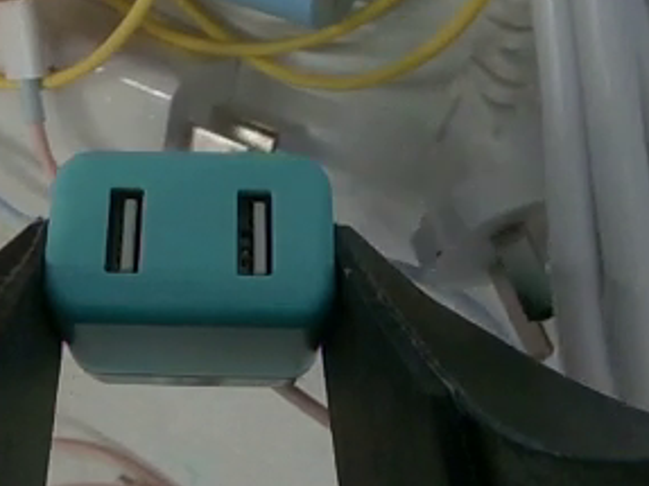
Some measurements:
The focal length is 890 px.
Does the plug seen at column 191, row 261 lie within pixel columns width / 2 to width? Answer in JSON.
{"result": "no"}
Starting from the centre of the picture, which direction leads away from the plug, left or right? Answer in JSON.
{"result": "right"}
